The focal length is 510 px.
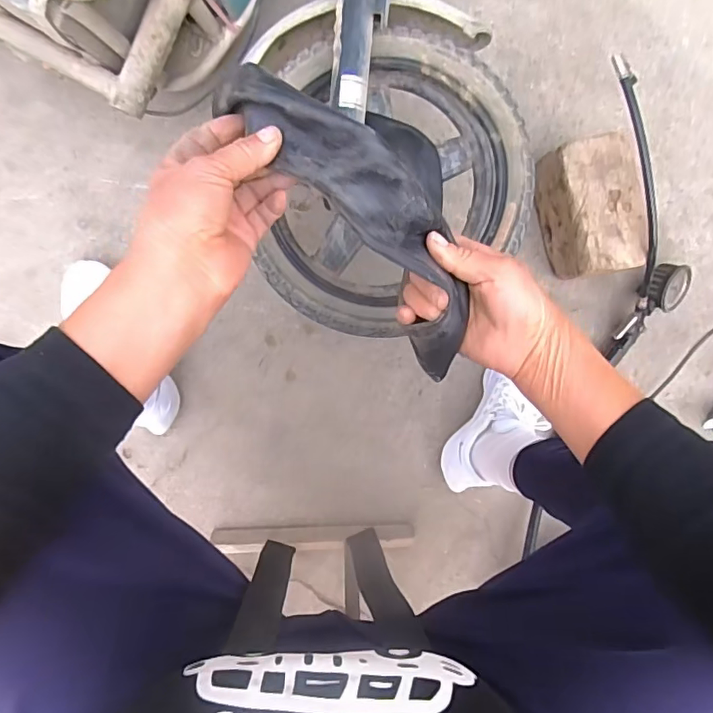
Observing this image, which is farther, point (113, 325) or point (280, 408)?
point (280, 408)

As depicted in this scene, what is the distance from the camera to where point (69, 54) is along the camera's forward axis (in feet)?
1.928

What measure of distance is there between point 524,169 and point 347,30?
0.763 feet

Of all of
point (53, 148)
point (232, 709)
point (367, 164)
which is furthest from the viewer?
point (53, 148)

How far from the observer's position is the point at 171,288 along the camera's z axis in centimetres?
27.9

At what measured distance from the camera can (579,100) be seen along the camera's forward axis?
31.45 inches

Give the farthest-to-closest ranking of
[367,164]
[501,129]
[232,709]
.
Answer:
[501,129] → [367,164] → [232,709]

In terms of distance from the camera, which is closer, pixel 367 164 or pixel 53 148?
pixel 367 164

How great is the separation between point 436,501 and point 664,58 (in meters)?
0.784

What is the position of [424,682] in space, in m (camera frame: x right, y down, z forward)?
(0.031, 0.149, 0.232)

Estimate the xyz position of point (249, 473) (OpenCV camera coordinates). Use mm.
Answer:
(-167, 182, 791)

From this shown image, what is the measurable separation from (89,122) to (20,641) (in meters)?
0.731

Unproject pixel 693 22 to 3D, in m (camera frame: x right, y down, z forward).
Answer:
(0.526, -0.522, 0.795)

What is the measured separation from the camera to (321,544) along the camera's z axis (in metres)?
0.809

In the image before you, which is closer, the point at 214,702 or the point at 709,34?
the point at 214,702

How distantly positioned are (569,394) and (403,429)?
0.465 metres

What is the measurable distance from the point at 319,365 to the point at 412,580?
14.45 inches

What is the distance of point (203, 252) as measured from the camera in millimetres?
290

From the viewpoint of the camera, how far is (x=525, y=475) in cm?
61.5

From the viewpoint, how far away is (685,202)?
0.807 m

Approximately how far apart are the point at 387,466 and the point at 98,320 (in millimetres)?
604

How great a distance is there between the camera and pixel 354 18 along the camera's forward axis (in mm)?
504

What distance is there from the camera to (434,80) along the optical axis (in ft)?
1.831
